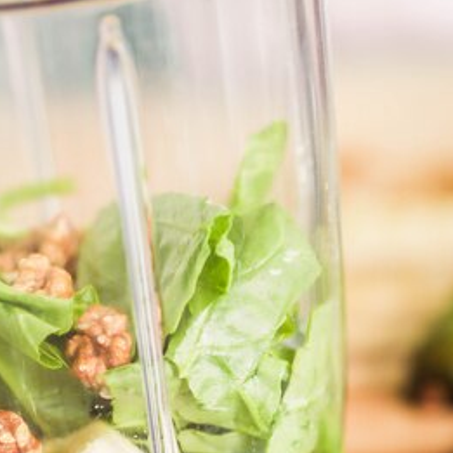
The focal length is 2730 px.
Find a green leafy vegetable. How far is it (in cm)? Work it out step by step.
Location: (249, 323)
Edges: (217, 410), (285, 214)
Apparent size = √((285 − 217)² + (410 − 214)²) = 207 px
Actual size ≈ 5.8 cm
Distance = focal length × actual size ÷ apparent size = 2730 × 5.8 ÷ 207 = 76.5 cm
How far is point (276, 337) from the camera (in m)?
0.771
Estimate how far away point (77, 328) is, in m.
0.746
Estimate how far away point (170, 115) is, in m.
0.771
